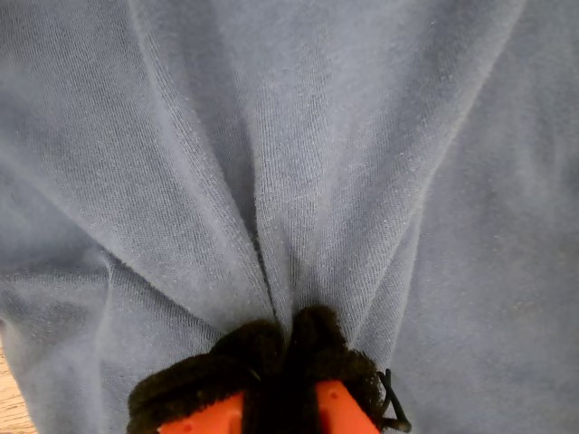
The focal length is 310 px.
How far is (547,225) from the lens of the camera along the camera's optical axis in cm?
10.4

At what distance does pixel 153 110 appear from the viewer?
3.79 inches

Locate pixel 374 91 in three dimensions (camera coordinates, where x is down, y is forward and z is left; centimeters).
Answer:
(-3.9, 9.6, -3.5)

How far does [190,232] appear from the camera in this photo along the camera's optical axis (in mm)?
102

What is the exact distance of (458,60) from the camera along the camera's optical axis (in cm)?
9.0

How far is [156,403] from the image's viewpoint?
76mm

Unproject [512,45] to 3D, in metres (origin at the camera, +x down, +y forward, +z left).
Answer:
(-0.053, 0.093, -0.077)

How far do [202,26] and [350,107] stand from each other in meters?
0.051

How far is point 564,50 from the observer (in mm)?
91

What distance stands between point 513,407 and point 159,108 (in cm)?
17.1

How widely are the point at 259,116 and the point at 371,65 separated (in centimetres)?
3.7

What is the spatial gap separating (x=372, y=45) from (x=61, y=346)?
0.152 meters

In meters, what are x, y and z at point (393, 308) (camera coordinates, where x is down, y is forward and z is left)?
(0.033, 0.111, -0.046)

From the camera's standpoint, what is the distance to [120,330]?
11.2 centimetres

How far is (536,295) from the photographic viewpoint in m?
0.110

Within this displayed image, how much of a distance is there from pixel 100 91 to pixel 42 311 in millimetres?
81

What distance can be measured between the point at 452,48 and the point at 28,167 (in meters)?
0.137

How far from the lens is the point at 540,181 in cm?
10.1
